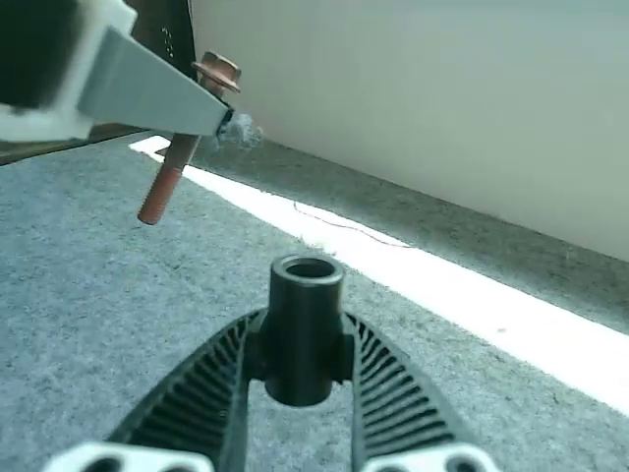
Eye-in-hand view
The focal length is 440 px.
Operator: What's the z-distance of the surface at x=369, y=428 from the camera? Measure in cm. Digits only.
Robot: 8.3
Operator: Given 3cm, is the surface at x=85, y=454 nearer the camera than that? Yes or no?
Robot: no
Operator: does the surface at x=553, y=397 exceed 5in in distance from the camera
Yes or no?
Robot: yes
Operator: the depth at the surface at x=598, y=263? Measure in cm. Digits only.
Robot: 42.6
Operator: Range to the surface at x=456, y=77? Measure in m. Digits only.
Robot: 0.474
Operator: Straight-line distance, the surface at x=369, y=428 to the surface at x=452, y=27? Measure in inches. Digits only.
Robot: 18.4
